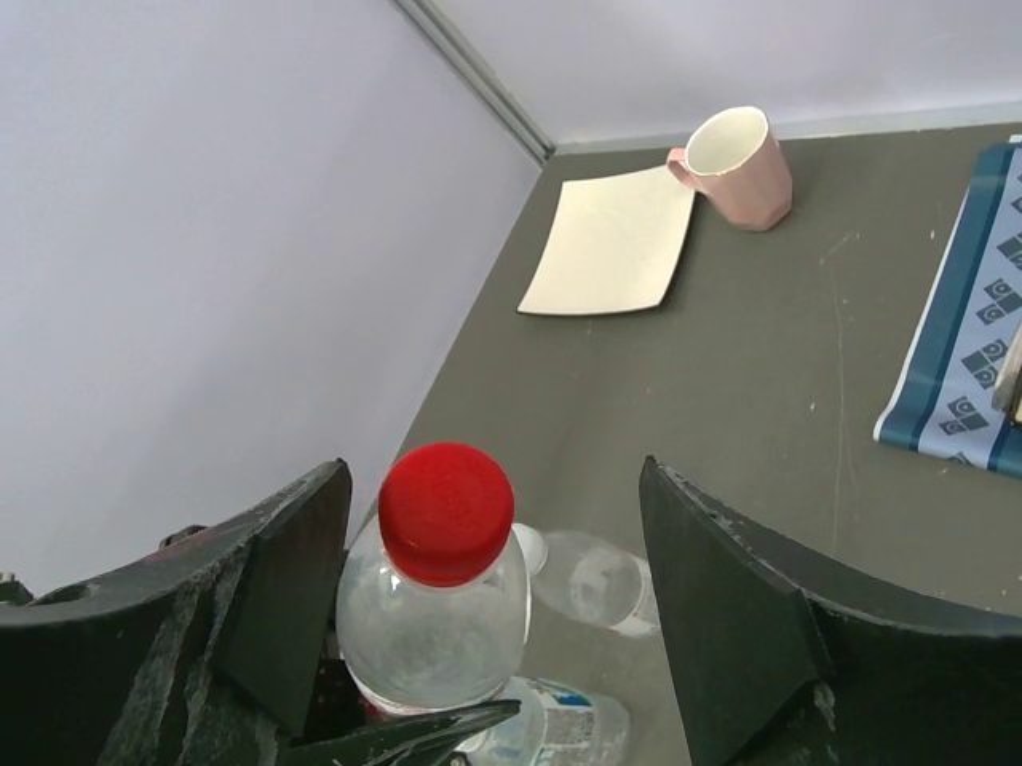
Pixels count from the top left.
Scanning the photo from top to bottom, do you reach the red cap at (444, 495) before the white-capped bottle at (566, 726)?
A: no B: yes
Answer:
B
Flicking between left and right images of a stereo camera here, which would appear to jump more: the white-capped bottle at (566, 726) or the red cap at (444, 495)?
A: the white-capped bottle B: the red cap
Answer:
B
Which would a lidar pulse from the camera bounce back from later: the white-capped bottle at (566, 726) or the red cap at (444, 495)?
A: the red cap B: the white-capped bottle
Answer:
B
